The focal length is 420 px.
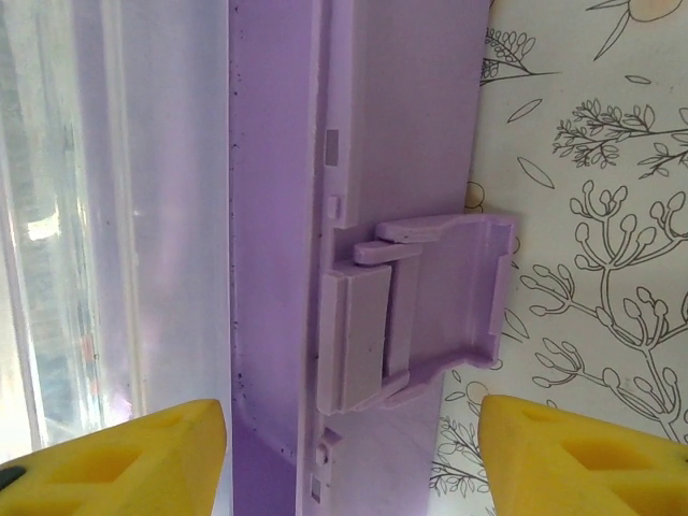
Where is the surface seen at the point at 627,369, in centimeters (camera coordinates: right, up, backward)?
(7.7, -3.1, -11.5)

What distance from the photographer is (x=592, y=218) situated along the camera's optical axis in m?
0.115

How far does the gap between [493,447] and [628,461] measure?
25 millimetres

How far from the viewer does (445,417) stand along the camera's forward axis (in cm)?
15.8

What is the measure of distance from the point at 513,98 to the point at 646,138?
0.037 meters

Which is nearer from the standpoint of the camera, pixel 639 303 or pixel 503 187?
pixel 639 303

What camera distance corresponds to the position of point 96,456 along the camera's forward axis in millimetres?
70

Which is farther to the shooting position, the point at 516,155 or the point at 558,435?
the point at 516,155

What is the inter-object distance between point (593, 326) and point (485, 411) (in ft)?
0.168

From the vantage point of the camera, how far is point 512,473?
0.077 meters

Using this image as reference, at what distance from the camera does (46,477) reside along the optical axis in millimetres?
61

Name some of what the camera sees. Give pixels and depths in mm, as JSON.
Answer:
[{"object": "latch", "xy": [430, 312], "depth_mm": 122}]

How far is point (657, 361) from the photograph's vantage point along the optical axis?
109 millimetres

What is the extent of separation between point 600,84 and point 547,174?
1.03 inches

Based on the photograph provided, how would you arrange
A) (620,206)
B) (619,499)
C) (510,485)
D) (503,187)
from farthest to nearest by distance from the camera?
(503,187) > (620,206) > (510,485) > (619,499)

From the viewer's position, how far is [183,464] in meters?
0.072

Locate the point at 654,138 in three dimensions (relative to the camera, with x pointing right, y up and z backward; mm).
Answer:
(76, 30, -103)

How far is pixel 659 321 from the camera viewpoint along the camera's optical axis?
0.108m
